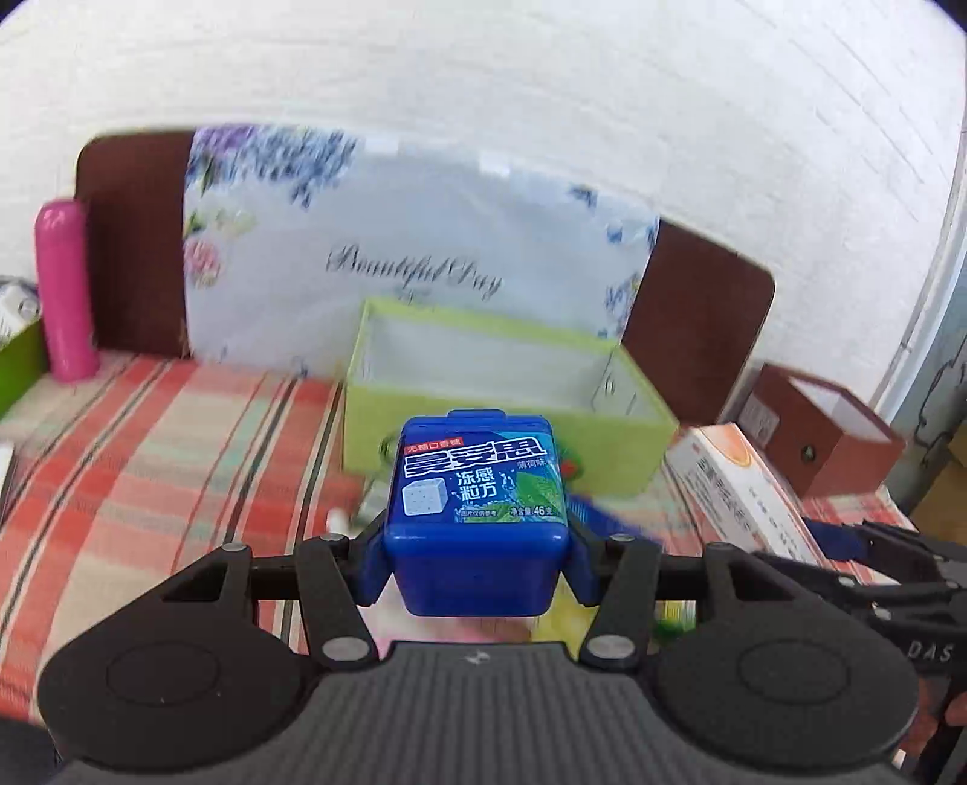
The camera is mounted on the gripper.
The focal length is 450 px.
**Can the hand, opened 0.9 inches, get around the blue gum box? Yes or no?**
no

